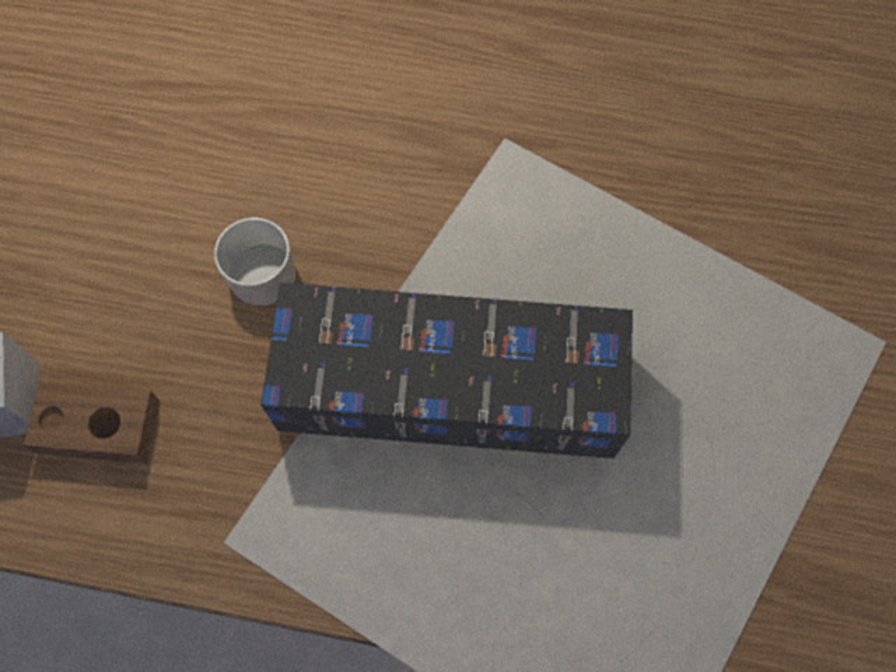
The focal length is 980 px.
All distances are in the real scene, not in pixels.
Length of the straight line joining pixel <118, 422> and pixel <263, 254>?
17.2 cm
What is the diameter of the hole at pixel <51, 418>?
1.8 cm
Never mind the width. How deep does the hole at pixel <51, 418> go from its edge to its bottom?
0.6 cm
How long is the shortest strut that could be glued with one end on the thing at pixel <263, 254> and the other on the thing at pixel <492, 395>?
1.9 cm
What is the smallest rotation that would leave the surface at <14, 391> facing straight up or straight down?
90 degrees
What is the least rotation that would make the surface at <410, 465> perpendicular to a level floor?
90 degrees
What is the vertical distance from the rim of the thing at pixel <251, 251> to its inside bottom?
4.1 cm
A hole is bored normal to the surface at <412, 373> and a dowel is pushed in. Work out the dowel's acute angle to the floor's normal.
0 degrees
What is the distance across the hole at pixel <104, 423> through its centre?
2.4 cm
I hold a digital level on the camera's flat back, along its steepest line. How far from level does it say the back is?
20 degrees
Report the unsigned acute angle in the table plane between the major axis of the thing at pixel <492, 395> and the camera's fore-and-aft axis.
85 degrees
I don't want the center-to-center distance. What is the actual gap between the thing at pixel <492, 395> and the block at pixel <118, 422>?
9.3 cm
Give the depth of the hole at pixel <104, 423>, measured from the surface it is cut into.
2.4 cm
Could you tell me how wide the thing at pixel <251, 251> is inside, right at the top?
5.4 cm
